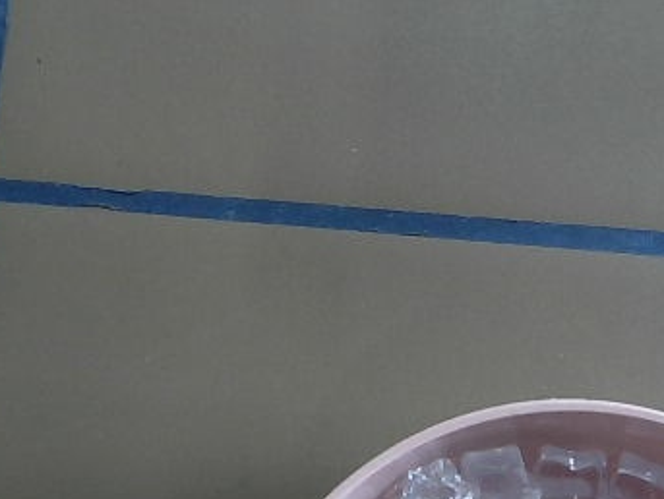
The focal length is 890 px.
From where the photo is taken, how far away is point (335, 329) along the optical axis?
36.6 cm

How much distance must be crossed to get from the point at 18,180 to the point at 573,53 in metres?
0.241

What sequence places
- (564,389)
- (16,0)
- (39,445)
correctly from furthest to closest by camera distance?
1. (16,0)
2. (39,445)
3. (564,389)

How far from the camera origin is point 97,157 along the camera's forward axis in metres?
0.395

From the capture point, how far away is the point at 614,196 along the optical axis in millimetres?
354

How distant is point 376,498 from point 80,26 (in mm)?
244

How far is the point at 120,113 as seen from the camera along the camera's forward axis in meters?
0.396

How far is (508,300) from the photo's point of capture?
0.355 m

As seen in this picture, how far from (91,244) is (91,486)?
0.101m

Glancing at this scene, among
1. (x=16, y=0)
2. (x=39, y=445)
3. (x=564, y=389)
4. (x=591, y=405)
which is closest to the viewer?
(x=591, y=405)

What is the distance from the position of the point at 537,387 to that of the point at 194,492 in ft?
0.476

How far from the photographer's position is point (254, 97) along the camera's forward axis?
387 mm

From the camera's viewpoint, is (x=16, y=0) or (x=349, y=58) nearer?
(x=349, y=58)

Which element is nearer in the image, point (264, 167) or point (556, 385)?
point (556, 385)

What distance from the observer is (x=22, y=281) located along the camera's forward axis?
39.2cm

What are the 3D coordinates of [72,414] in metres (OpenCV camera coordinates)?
(-0.107, 0.069, 0.380)

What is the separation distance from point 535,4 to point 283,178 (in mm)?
127

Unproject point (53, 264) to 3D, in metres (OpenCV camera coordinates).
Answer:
(-0.117, 0.006, 0.391)

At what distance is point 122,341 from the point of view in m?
0.381

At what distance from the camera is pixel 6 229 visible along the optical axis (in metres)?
0.397

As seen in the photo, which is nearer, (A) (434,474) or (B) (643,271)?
(A) (434,474)

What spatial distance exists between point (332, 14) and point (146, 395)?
178 millimetres

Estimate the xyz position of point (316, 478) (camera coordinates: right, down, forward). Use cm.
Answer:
(-0.6, 9.2, 35.8)
